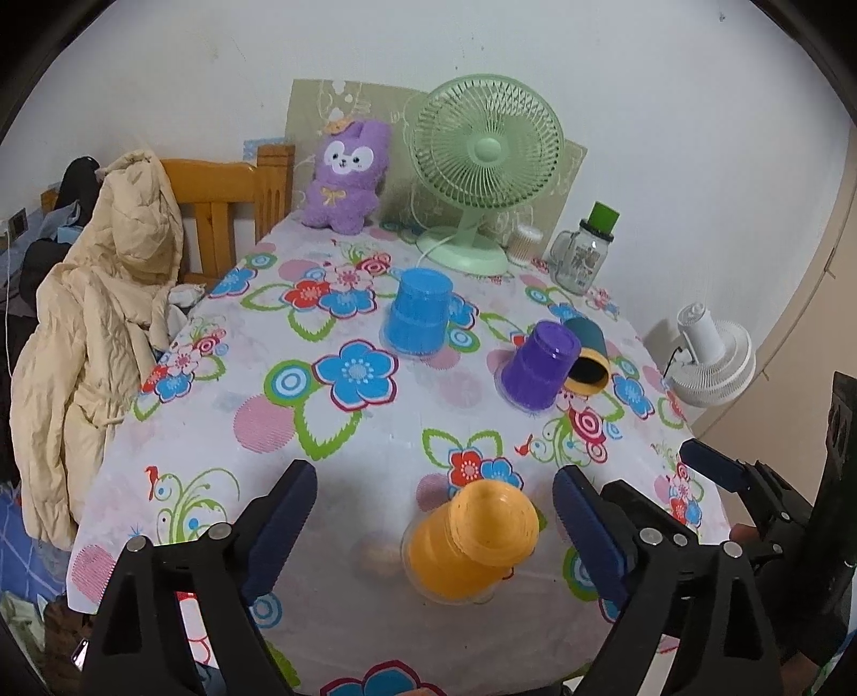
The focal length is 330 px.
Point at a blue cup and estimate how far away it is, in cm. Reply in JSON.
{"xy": [415, 330], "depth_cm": 33.1}
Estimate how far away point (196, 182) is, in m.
0.479
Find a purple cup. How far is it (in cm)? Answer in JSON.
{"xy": [534, 375], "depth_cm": 31.6}
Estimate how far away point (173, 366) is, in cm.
26.3
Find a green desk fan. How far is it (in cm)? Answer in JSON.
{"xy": [486, 141], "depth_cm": 34.7}
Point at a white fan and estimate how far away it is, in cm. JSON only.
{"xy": [700, 387], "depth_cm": 65.8}
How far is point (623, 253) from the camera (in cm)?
67.7
